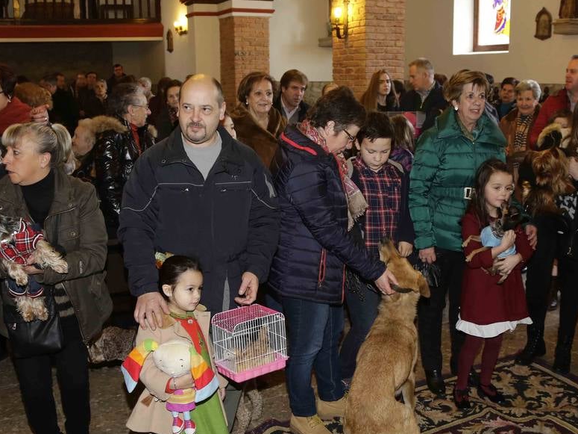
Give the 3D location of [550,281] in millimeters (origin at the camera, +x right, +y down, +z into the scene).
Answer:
(1795, 441, 4501)

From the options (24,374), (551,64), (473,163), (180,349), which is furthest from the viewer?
(551,64)

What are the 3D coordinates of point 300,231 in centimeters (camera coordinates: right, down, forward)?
(6, 7, 332)

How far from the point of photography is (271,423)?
386cm

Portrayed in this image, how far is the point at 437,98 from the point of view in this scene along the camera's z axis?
23.0 feet

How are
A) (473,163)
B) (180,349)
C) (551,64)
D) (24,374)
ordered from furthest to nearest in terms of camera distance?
1. (551,64)
2. (473,163)
3. (24,374)
4. (180,349)

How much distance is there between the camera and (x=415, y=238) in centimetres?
392

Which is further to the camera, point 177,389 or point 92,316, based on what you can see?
point 92,316

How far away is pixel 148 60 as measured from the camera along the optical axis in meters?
17.6

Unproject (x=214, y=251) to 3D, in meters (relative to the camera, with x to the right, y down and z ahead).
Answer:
(-0.34, 0.15, 3.00)

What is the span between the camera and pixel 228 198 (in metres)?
2.99

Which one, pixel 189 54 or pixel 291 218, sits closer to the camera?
pixel 291 218

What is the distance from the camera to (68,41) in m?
16.2

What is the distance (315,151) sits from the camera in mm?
3194

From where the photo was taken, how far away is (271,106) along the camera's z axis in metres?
5.29

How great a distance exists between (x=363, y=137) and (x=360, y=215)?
44cm

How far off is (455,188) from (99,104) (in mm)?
9203

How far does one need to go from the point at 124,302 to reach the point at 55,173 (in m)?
2.00

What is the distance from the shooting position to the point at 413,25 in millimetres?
15159

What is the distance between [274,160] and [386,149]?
649 mm

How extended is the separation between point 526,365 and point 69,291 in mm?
3059

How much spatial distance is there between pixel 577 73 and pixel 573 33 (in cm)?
711

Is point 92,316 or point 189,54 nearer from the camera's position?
point 92,316
